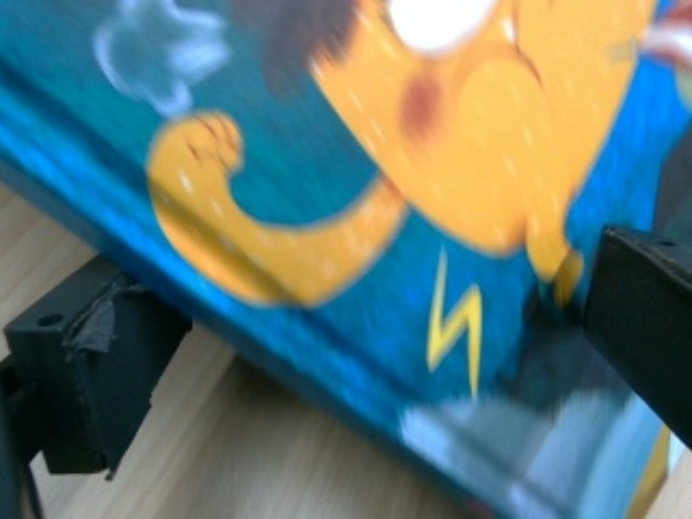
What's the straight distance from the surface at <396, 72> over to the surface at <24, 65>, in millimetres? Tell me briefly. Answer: The surface at <396, 72> and the surface at <24, 65> sit about 57 millimetres from each other.
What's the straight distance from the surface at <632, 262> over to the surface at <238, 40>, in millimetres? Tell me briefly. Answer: The surface at <632, 262> and the surface at <238, 40> sit about 75 millimetres from each other.
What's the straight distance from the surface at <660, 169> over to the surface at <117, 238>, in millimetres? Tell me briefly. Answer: The surface at <660, 169> and the surface at <117, 238> sit about 111 millimetres from each other.
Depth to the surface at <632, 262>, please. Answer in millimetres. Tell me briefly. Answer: The camera sees the surface at <632, 262> at a depth of 79 millimetres.
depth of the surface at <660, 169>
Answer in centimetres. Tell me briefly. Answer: The surface at <660, 169> appears at a camera distance of 10.3 centimetres.
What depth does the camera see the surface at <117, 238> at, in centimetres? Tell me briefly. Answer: Looking through the camera, the surface at <117, 238> is about 7.2 centimetres away.
